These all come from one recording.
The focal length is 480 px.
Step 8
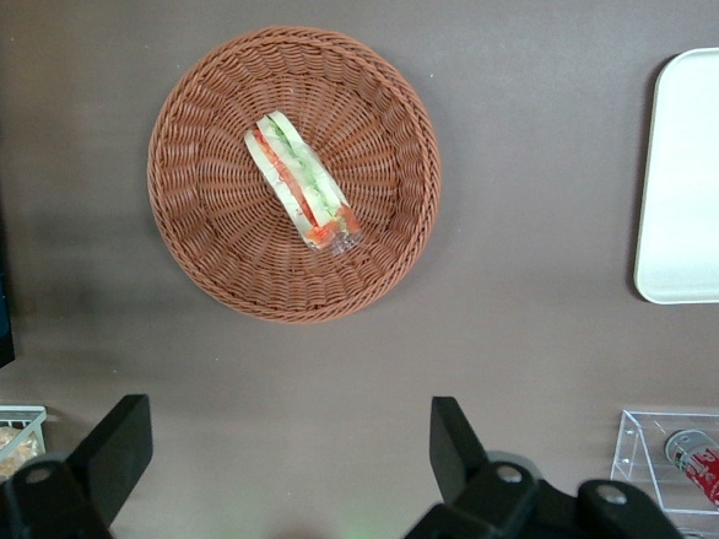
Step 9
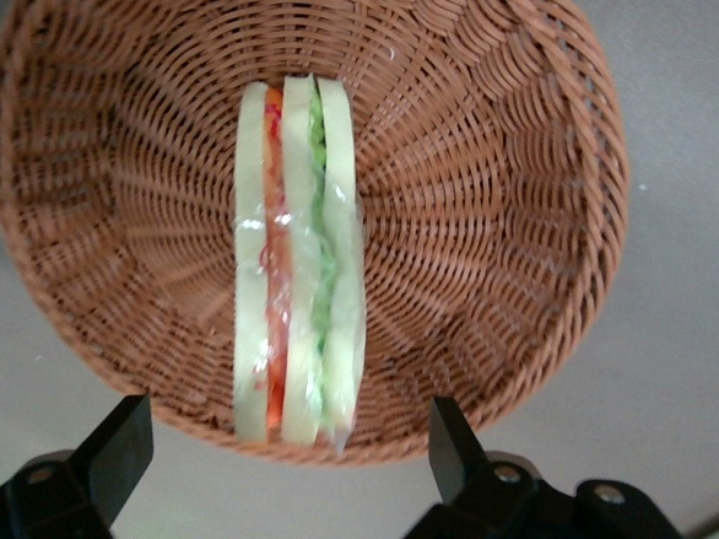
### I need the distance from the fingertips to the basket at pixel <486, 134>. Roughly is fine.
approximately 6 in

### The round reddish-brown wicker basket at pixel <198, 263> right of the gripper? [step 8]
no

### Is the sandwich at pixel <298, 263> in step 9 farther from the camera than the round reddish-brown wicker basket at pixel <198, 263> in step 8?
no

